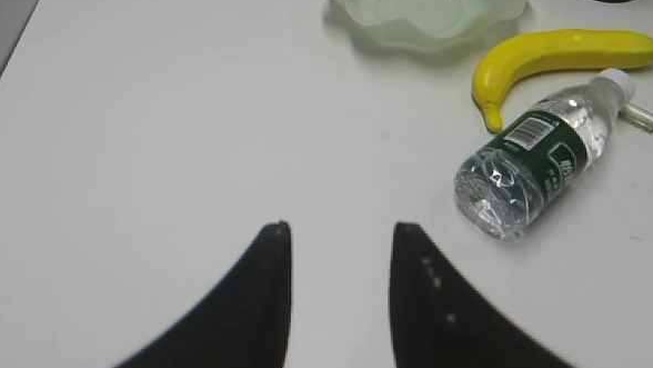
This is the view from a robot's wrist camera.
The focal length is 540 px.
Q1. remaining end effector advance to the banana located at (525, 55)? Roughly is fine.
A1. about 15 inches

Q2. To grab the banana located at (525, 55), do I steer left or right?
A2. right

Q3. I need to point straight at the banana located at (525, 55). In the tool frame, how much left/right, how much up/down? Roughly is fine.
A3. right by 7 inches / down by 2 inches

